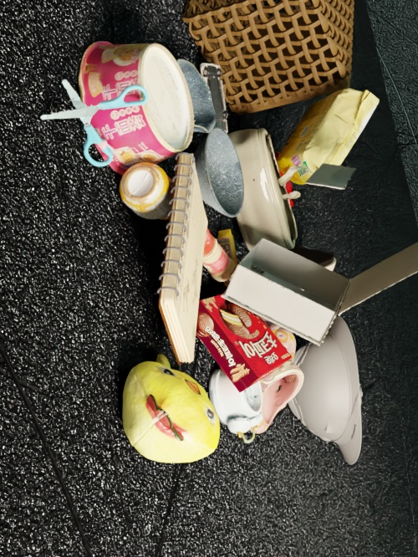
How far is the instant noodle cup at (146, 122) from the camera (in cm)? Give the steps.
Edges: (122, 44), (122, 173)
True size: about 16.5 cm
Size in pixels = 173 - 44 = 129 px
Focal length: about 770 px
Depth = focal length * true size / size in pixels = 770 * 16.5 / 129 = 98.5 cm
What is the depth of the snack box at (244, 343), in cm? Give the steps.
Edges: (207, 297), (266, 374)
True size: about 14.1 cm
Size in pixels = sqrt((266 - 207)^2 + (374 - 297)^2) = 97 px
Depth = focal length * true size / size in pixels = 770 * 14.1 / 97 = 111.9 cm
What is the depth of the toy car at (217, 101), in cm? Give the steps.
Edges: (209, 63), (226, 133)
True size: about 11.7 cm
Size in pixels = sqrt((226 - 209)^2 + (133 - 63)^2) = 72 px
Depth = focal length * true size / size in pixels = 770 * 11.7 / 72 = 125.1 cm
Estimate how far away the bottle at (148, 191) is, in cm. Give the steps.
Edges: (147, 162), (147, 219)
True size: about 7.3 cm
Size in pixels = 219 - 162 = 57 px
Depth = focal length * true size / size in pixels = 770 * 7.3 / 57 = 98.6 cm
